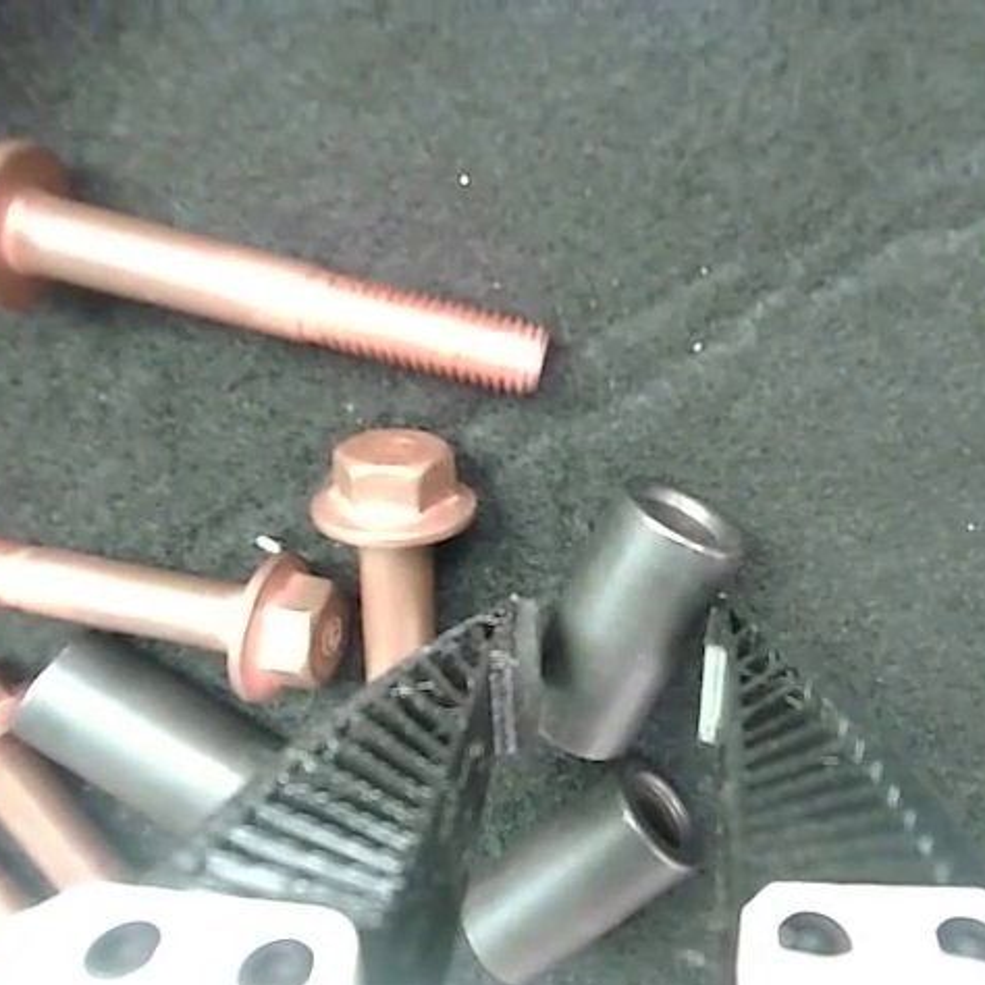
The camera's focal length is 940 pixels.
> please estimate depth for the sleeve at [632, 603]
5.3 inches
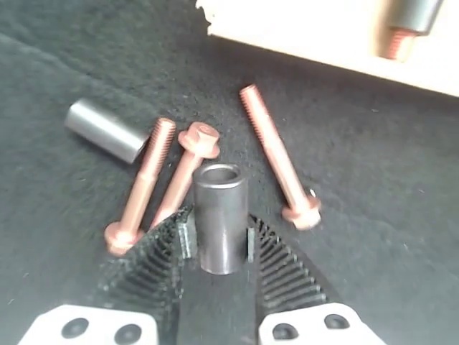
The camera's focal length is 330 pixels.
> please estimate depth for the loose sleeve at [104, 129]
6.0 inches
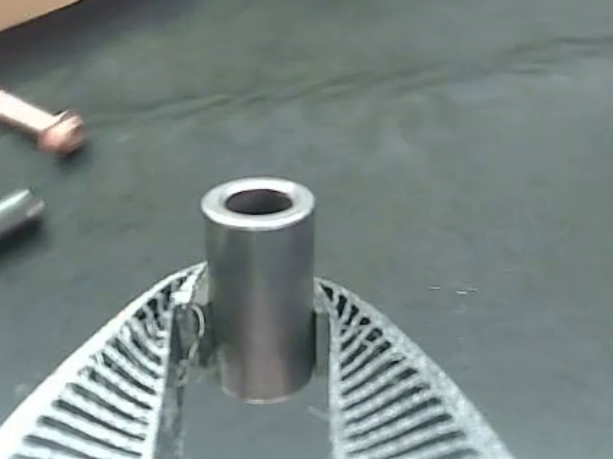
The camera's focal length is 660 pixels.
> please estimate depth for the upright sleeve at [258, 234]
4.5 inches
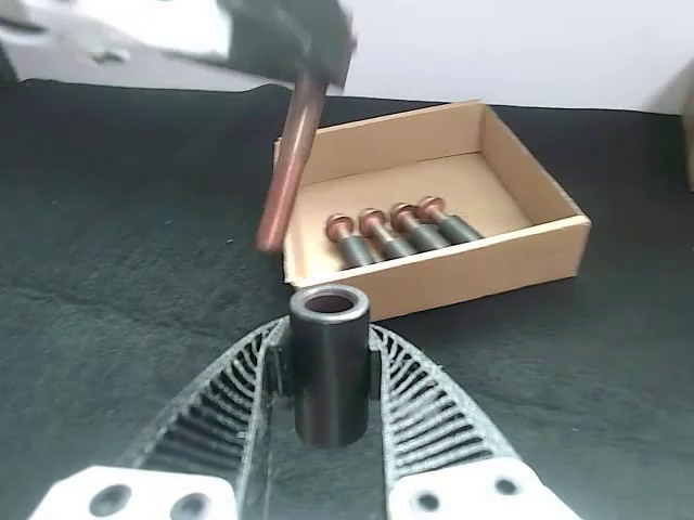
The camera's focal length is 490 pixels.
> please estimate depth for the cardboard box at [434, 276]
10.2 inches
